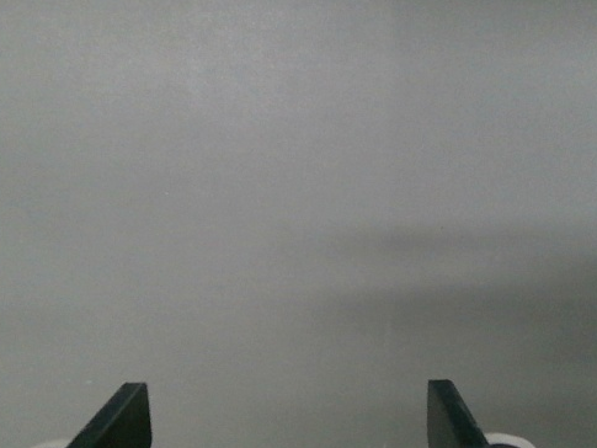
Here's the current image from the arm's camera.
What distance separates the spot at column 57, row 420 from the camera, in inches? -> 24.6
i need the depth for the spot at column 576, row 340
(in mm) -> 564
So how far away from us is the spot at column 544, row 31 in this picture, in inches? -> 19.5
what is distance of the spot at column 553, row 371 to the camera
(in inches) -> 22.6
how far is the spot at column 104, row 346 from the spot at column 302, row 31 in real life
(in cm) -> 44.2
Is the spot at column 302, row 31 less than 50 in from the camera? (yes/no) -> yes
